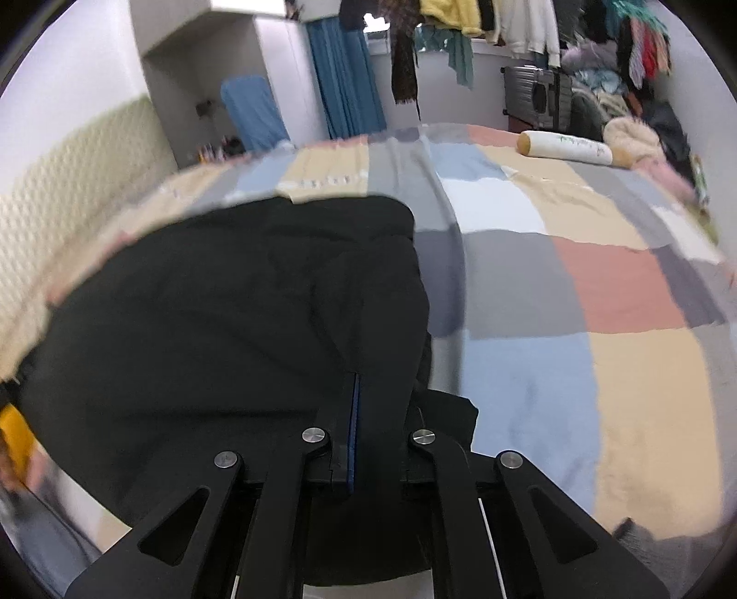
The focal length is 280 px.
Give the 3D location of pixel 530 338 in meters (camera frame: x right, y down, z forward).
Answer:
(0.161, 0.031, 0.241)

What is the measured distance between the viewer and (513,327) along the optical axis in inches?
9.95

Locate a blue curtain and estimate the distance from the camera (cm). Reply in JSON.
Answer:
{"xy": [346, 78], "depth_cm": 149.6}

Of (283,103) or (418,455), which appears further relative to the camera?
(283,103)

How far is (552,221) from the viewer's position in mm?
361

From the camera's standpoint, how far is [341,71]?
57.31 inches

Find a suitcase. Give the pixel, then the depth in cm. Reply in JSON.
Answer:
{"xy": [534, 101], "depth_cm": 110.6}

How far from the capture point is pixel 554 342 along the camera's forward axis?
23.3 cm

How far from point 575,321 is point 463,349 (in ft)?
0.457

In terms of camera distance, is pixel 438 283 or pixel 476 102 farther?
pixel 476 102

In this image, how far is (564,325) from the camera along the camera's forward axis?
243 millimetres

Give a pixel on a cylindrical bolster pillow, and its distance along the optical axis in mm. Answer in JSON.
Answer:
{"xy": [566, 147], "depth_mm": 501}

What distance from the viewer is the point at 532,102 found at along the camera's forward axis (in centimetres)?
113.2

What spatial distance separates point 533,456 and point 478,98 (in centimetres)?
228.8

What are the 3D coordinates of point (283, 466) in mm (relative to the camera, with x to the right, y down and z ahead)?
(-21, 41, 62)

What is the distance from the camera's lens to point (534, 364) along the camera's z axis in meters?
0.223

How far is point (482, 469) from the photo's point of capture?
66 mm

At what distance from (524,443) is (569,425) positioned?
0.047 m

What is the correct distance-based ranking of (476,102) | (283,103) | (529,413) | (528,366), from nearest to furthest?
(529,413) → (528,366) → (283,103) → (476,102)

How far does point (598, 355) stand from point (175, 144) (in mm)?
1599
